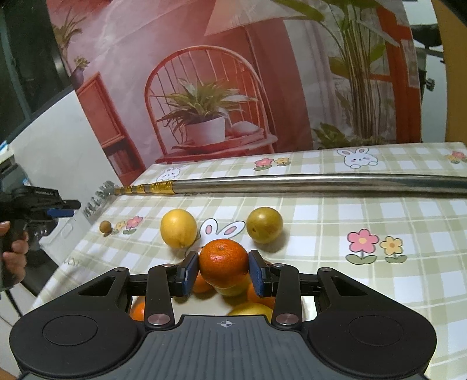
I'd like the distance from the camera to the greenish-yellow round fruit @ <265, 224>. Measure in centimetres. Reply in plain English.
The camera is separated from the greenish-yellow round fruit @ <265, 224> by 27.0 cm.
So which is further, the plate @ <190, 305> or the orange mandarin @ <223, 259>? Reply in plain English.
Measured from the camera, the farther of the plate @ <190, 305> and the orange mandarin @ <223, 259> is the plate.
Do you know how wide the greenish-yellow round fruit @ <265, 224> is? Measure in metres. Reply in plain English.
The real-world width of the greenish-yellow round fruit @ <265, 224> is close to 0.049 m.
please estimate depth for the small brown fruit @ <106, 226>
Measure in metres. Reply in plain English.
Looking through the camera, the small brown fruit @ <106, 226> is about 0.443 m away.
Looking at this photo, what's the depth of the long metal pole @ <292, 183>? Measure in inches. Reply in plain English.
The camera sees the long metal pole @ <292, 183> at a depth of 13.6 in.
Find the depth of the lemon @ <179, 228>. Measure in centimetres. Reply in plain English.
Looking through the camera, the lemon @ <179, 228> is about 27.6 cm away.
